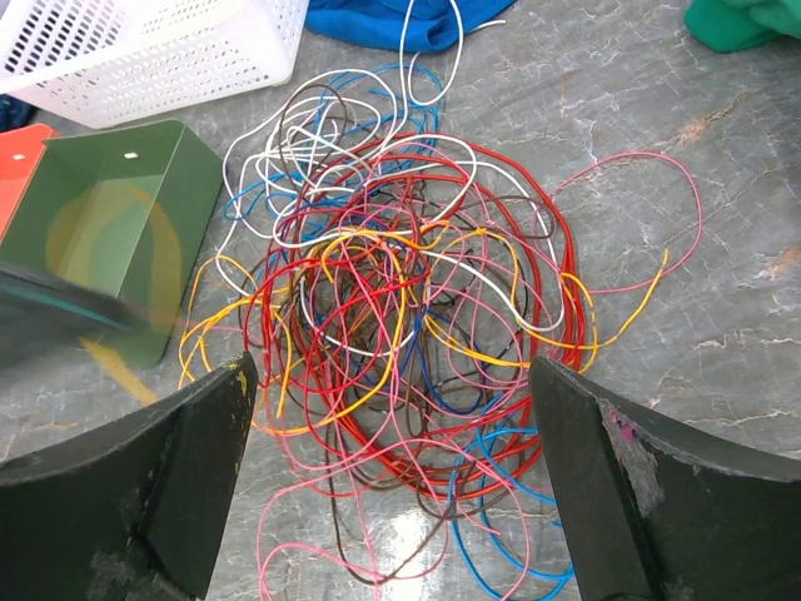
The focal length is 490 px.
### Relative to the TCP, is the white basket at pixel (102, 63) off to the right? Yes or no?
no

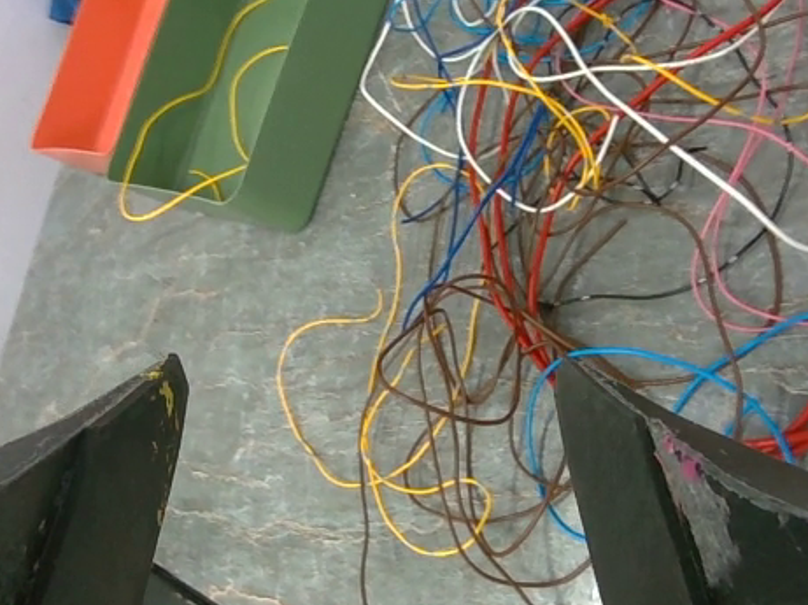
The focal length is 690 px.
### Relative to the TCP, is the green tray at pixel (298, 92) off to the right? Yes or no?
no

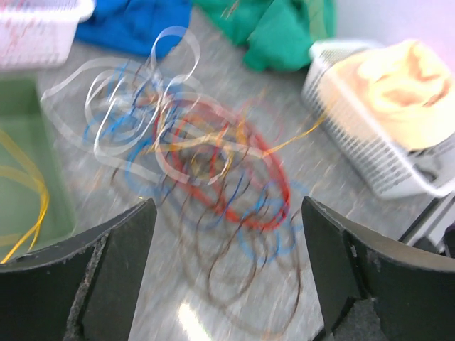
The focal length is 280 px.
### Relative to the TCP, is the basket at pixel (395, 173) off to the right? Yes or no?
yes

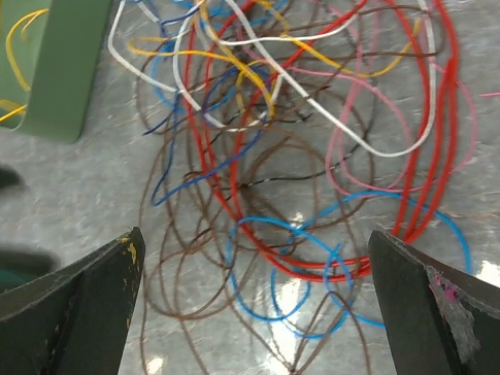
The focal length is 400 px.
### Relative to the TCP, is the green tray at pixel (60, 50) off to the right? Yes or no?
no

